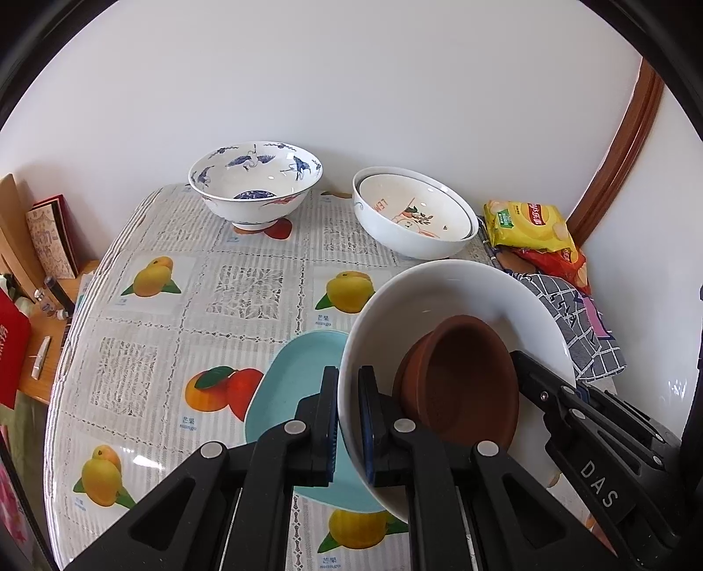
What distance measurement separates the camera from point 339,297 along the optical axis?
0.998ft

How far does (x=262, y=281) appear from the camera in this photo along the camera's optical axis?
11.85 inches

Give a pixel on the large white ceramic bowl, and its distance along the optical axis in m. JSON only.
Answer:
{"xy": [443, 290], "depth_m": 0.129}

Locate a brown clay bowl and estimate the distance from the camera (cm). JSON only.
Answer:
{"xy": [465, 378], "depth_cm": 12.4}

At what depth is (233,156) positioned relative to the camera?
0.343 meters

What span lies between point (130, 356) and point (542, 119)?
2.455ft

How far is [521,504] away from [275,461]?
2.65 inches

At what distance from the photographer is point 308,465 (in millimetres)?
66

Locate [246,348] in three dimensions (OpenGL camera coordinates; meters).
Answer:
(-0.099, -0.042, -0.250)

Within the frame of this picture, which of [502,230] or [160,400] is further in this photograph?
[502,230]

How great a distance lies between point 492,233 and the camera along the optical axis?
41.8 cm

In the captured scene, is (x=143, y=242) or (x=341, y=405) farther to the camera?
(x=143, y=242)

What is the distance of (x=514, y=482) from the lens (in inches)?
1.96

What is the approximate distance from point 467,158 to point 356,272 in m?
0.331

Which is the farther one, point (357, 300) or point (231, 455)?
point (357, 300)

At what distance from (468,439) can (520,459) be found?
39 mm

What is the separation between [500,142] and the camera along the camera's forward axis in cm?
38.5

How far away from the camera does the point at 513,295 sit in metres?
0.124

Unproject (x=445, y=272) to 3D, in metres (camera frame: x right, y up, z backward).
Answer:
(0.047, 0.016, -0.123)
